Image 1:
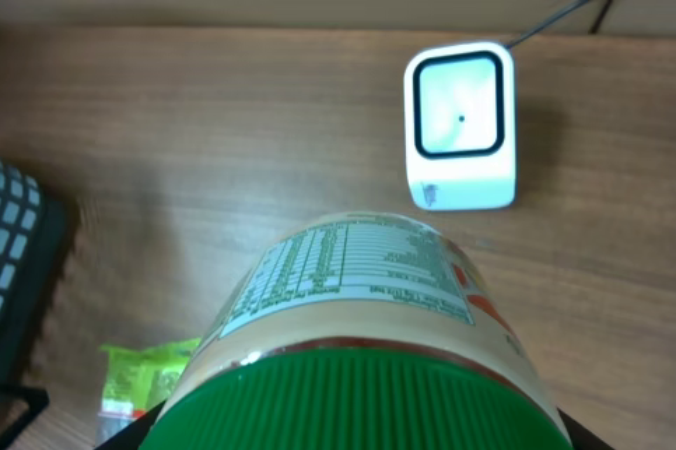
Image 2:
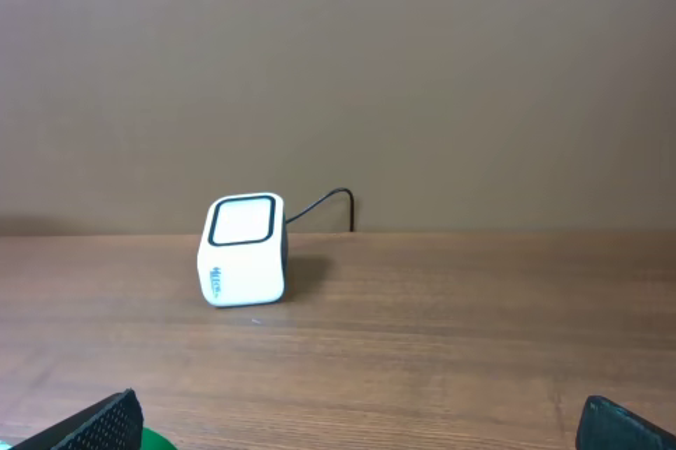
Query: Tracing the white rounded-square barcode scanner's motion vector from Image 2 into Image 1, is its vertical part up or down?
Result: up
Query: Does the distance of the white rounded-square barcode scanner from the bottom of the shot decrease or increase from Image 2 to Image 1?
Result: increase
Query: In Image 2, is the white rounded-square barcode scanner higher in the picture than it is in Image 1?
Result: no
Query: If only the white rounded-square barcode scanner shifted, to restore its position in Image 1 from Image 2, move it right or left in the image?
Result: right
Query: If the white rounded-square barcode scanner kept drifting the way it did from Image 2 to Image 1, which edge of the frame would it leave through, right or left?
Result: right
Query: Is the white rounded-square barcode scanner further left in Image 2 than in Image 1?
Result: yes
